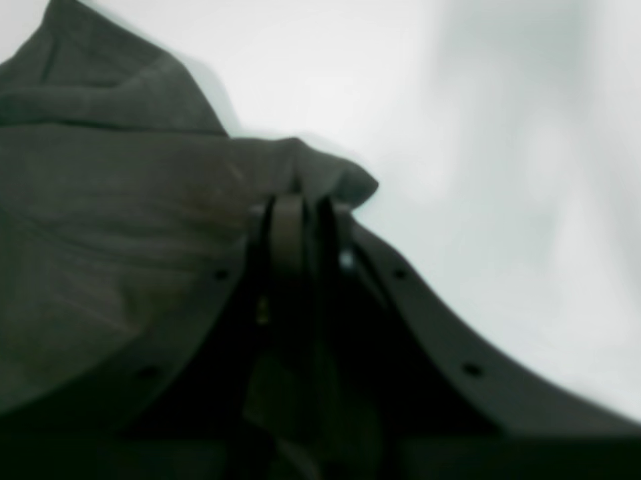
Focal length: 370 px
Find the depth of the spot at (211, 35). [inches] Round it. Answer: 6 in
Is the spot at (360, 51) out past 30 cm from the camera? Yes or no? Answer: no
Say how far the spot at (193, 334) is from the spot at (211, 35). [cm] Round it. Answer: 14 cm
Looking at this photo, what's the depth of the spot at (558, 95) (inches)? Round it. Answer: 5 in
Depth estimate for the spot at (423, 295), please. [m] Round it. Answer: 0.08 m
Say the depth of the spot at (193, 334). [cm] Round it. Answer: 7 cm
